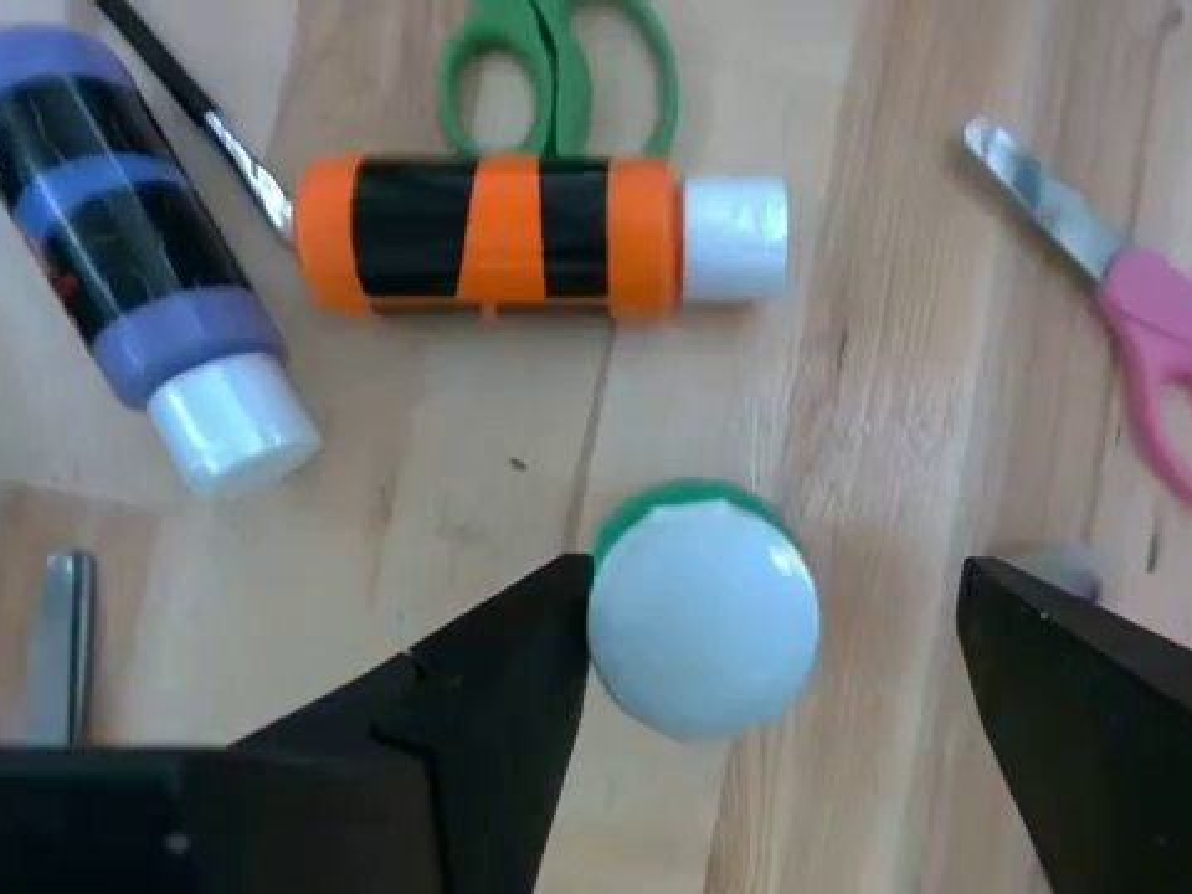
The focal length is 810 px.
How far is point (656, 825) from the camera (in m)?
0.188
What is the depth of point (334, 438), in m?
0.190
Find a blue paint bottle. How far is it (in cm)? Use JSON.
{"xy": [130, 242], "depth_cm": 15.9}
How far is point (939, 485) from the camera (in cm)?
19.4
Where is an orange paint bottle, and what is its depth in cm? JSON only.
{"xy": [530, 234], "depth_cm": 16.3}
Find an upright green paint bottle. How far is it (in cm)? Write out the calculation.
Position in the image: (701, 604)
Endpoints: (587, 609), (820, 609)
Size in pixels = 820 - 587 = 233 px
Physical size ≈ 2.8 cm
Depth = focal length * physical size / size in pixels = 810 * 2.8 / 233 = 9.7 cm
